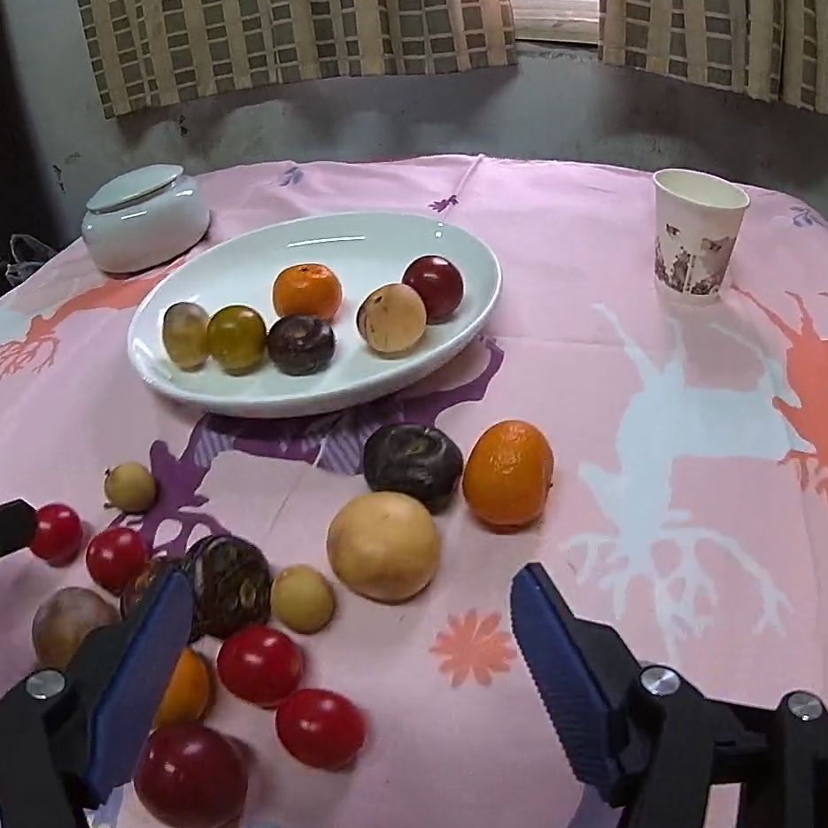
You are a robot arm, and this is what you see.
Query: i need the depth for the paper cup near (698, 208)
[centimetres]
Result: 27.3
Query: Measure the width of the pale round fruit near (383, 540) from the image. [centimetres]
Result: 4.5
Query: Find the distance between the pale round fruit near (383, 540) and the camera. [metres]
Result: 0.206
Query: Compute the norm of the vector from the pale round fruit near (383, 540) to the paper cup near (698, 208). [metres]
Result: 0.284
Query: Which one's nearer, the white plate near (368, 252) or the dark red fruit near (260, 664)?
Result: dark red fruit
